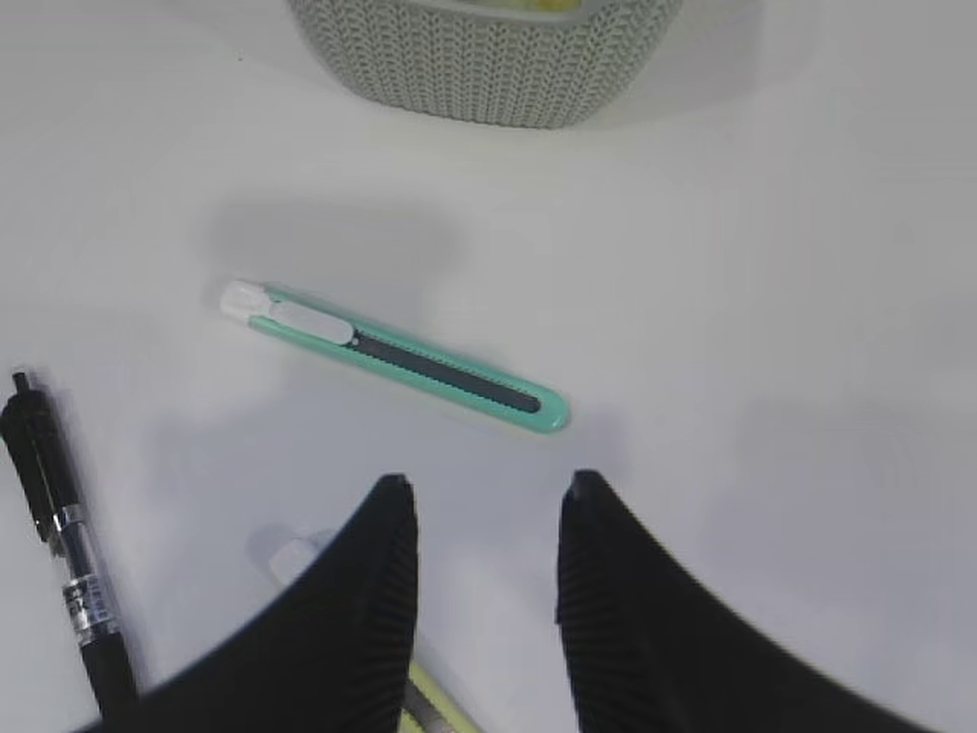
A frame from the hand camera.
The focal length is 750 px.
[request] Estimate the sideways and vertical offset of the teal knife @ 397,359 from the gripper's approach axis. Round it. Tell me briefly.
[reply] It's 0.03 metres left and 0.04 metres down.
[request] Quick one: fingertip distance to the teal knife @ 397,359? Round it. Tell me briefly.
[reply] I'd put it at 0.15 metres.
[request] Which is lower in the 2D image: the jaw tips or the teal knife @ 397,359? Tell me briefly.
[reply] The jaw tips are lower in the 2D image.
